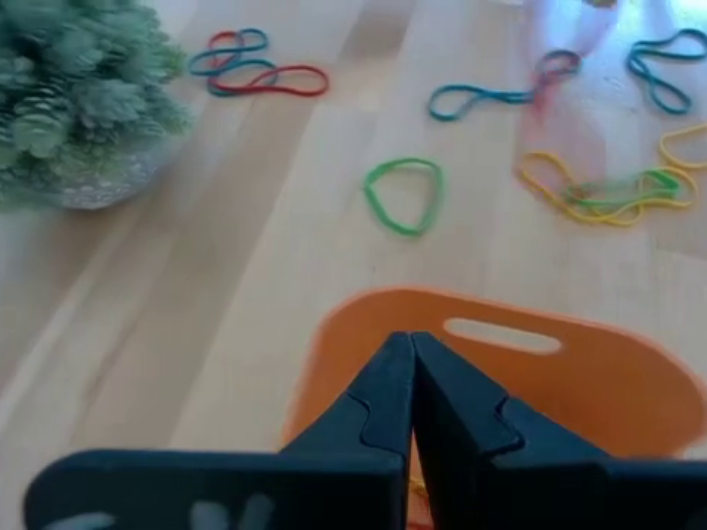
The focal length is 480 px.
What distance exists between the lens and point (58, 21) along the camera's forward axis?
0.687 ft

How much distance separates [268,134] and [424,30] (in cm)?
17.7

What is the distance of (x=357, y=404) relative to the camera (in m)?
0.07

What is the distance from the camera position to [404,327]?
19.9 centimetres

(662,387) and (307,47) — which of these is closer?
(662,387)

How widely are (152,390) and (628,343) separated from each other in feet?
0.72

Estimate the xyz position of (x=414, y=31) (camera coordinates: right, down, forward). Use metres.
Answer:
(0.052, -0.201, 0.412)

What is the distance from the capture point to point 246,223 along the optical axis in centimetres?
30.1

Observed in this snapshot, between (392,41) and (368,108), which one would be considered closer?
(368,108)

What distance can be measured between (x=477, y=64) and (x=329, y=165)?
0.16 meters

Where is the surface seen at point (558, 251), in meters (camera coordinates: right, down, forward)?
(0.126, -0.009, 0.294)

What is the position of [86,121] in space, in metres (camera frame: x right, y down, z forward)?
(-0.127, -0.068, 0.224)

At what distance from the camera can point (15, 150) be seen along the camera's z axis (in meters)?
0.21

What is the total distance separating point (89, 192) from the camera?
0.28 meters

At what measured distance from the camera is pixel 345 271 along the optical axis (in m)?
0.28

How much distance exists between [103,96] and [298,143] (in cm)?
14.3

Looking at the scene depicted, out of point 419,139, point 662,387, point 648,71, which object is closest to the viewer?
point 662,387

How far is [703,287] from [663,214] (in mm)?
55

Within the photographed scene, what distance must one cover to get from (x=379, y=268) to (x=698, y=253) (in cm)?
19.9

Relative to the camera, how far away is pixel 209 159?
329 millimetres

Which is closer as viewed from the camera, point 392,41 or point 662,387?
point 662,387

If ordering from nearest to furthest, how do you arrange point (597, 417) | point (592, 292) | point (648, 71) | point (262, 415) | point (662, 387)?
point (662, 387) → point (597, 417) → point (262, 415) → point (592, 292) → point (648, 71)

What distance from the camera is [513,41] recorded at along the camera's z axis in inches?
15.96
